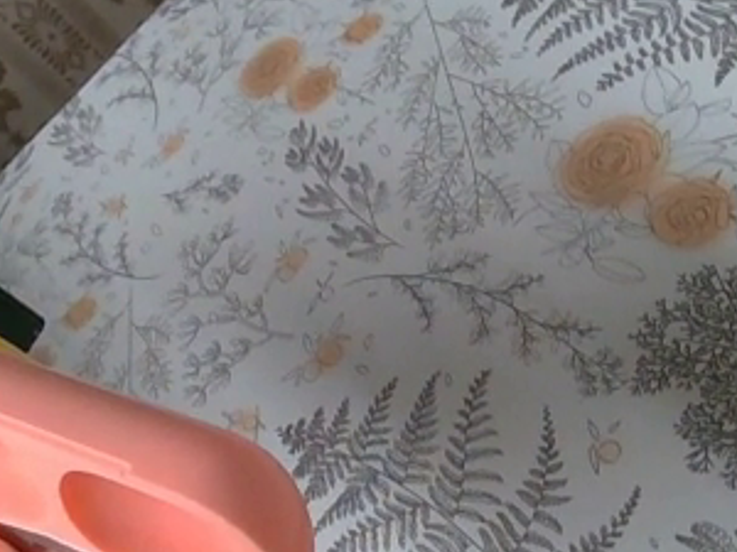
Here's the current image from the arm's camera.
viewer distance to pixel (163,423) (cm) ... 9.6
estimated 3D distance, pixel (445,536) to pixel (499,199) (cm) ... 13.8
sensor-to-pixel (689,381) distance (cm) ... 30.5
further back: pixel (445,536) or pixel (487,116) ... pixel (487,116)
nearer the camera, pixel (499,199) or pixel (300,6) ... pixel (499,199)
